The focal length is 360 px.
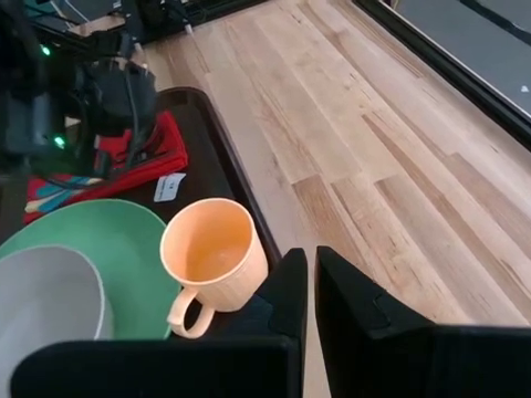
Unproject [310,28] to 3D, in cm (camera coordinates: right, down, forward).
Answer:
(8.3, -31.4, 65.8)

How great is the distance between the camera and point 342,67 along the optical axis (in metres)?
0.574

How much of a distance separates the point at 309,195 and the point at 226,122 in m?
0.190

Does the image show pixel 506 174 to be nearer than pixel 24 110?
No

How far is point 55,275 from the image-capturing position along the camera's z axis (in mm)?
396

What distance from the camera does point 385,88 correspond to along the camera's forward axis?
529mm

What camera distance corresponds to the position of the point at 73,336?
0.381 meters

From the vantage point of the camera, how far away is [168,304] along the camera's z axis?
0.371m

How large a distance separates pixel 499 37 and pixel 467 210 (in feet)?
6.624

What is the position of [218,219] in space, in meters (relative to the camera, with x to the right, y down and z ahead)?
(-0.044, 0.019, 0.346)

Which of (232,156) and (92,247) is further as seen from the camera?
(232,156)

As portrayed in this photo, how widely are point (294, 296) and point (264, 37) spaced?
67.1cm

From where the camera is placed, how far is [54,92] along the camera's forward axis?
33.4cm

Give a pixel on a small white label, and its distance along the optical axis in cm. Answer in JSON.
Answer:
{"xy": [169, 188], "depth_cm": 47.7}

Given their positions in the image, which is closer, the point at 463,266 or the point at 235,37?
the point at 463,266

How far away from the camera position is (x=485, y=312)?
0.328m

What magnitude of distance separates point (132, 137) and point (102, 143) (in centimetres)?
5.2

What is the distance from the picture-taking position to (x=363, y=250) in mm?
386
